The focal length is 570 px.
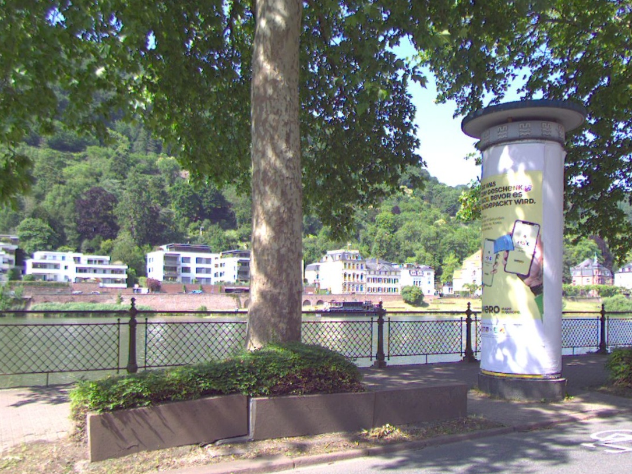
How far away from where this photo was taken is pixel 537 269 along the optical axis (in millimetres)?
8644

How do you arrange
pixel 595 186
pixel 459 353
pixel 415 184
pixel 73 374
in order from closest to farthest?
1. pixel 73 374
2. pixel 459 353
3. pixel 415 184
4. pixel 595 186

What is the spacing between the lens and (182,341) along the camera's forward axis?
949 centimetres

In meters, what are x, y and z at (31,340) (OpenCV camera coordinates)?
(-4.22, 1.49, 8.39)

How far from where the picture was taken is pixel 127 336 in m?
9.01

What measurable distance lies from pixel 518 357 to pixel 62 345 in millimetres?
6910

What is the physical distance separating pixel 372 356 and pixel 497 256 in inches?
150

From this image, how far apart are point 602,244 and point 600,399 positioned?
11.8 meters

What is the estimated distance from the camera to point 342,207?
15.8 metres

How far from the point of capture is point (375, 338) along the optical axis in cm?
1166

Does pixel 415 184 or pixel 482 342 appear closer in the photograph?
pixel 482 342

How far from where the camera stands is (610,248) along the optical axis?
1937 cm

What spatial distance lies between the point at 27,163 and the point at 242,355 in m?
4.88

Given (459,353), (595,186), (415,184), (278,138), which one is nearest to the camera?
(278,138)

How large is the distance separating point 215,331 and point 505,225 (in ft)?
16.7

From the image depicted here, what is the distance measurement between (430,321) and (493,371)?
380 centimetres

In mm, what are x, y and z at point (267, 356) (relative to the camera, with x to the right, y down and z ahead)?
(-512, 1201, 5943)

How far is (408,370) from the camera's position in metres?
10.5

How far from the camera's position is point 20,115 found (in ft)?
21.5

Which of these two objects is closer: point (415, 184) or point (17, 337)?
point (17, 337)

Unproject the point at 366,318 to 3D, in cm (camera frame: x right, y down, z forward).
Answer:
(102, 161, 1162)

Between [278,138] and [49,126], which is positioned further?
[49,126]

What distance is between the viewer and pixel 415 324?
1234 cm
